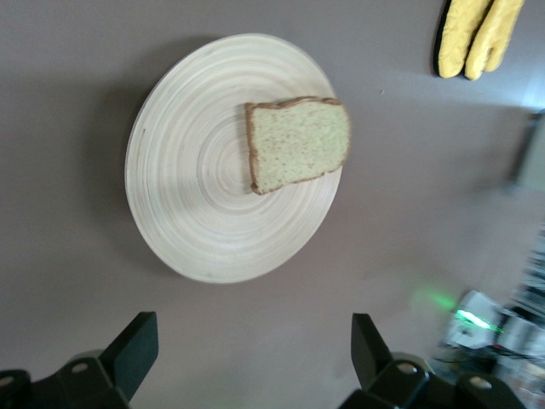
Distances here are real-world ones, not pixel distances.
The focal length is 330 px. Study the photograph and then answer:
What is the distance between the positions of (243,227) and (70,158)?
0.710 ft

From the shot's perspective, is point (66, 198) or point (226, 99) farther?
point (226, 99)

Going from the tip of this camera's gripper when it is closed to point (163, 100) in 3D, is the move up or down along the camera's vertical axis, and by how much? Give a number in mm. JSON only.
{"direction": "up", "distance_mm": 167}

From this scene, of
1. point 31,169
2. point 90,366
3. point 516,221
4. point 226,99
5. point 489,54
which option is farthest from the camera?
point 516,221

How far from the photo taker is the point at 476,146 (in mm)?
834

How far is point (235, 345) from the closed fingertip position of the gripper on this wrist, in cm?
41.6

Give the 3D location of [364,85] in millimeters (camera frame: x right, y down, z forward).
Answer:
(142, -195, 524)

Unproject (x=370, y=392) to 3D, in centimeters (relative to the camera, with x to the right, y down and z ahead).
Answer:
(2.6, 4.9, 8.8)

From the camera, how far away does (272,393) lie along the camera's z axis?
2.143ft

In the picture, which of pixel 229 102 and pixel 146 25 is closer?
pixel 146 25

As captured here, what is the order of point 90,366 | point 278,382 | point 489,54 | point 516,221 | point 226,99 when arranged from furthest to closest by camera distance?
point 516,221 > point 489,54 > point 278,382 > point 226,99 > point 90,366

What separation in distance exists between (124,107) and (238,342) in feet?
1.307

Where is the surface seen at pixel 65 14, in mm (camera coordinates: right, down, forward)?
(-179, -166, 280)

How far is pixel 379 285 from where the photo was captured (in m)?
0.767

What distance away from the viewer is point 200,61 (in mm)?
325

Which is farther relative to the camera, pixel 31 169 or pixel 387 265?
pixel 387 265

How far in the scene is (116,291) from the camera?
39.0 centimetres

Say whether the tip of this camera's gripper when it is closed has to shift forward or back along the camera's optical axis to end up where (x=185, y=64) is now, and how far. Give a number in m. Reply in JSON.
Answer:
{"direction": "forward", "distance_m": 0.151}

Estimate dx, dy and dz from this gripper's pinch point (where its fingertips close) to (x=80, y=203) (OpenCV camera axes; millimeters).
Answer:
(-189, -67, 171)

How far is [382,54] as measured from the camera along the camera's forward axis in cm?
52.6

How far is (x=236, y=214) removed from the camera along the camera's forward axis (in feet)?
1.444

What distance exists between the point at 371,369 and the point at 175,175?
1.000 ft

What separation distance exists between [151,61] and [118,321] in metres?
0.304

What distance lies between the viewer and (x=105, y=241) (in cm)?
36.4

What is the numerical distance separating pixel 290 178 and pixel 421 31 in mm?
370

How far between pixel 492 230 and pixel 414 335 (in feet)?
1.512

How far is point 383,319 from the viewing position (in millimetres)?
839
